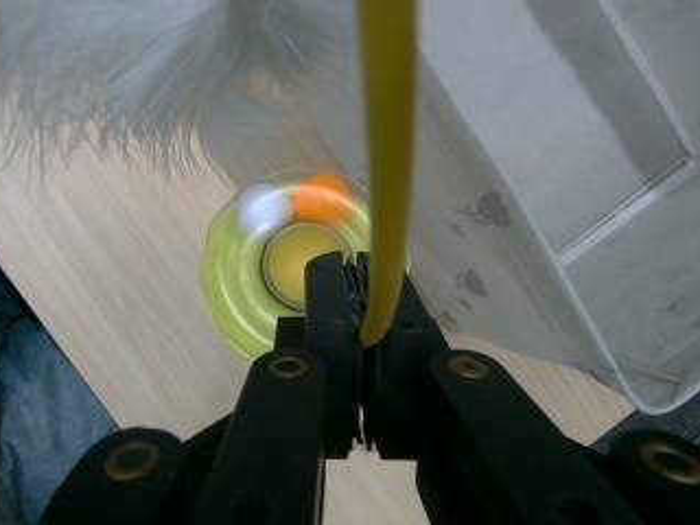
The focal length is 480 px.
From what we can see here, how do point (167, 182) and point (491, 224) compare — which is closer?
point (491, 224)

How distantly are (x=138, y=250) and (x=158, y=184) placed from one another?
0.055m

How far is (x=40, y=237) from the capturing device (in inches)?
13.94

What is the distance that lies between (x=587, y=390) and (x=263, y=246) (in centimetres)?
38.6

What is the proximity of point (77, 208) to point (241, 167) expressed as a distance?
0.134 meters

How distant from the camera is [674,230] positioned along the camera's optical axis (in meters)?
0.369

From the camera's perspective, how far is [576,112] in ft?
1.407

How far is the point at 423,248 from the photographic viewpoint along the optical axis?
1.104ft

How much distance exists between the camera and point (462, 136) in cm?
21.3

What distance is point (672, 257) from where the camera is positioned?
337mm

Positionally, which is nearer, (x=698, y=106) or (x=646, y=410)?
(x=646, y=410)

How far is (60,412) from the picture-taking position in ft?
1.248

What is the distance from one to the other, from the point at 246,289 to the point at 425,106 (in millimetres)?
123

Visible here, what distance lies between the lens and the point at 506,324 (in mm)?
296

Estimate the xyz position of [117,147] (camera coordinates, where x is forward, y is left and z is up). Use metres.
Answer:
(0.363, 0.186, 0.092)

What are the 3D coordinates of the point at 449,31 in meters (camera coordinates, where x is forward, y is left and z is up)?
(0.406, -0.083, 0.194)

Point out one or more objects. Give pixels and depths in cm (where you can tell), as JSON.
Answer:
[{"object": "white ball", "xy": [261, 204]}, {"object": "small orange ball", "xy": [320, 197], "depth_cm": 17.0}, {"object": "thin yellow rod", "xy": [390, 165]}]
